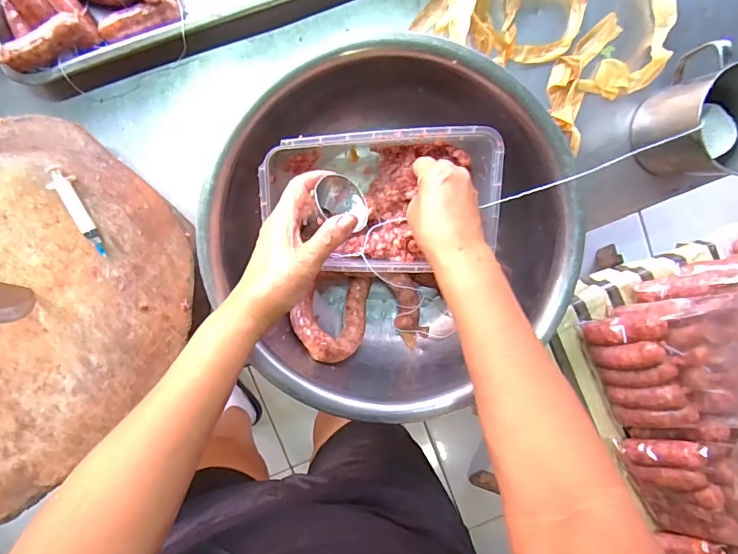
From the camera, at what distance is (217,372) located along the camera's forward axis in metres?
0.346

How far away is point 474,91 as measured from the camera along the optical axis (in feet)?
1.624

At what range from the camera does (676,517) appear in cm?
53.8

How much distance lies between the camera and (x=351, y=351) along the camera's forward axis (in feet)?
1.702

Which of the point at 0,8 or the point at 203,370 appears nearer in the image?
the point at 203,370

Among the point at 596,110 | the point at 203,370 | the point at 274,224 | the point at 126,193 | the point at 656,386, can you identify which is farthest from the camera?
the point at 596,110

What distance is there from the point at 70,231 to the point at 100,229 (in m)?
0.027

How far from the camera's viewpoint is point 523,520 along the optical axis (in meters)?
0.335

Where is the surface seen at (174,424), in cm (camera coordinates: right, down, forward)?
(-13.8, 10.4, 32.2)

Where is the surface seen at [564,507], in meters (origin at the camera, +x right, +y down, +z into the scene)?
(0.134, 0.158, 0.318)

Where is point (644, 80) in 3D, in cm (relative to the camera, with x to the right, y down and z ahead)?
(34.1, -24.4, 55.9)

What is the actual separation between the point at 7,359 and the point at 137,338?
121 millimetres

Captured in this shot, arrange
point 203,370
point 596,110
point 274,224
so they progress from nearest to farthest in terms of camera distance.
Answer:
point 203,370
point 274,224
point 596,110

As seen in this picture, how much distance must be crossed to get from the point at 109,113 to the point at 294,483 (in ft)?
1.587

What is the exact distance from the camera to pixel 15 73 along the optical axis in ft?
1.498

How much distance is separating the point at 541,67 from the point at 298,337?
448 mm

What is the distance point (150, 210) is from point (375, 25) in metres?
0.341

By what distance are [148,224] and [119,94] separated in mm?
186

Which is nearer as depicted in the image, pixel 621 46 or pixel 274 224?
pixel 274 224

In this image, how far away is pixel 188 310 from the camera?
0.459 meters

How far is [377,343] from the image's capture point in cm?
56.3

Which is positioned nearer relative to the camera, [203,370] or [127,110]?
[203,370]

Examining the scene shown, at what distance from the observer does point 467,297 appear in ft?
1.301
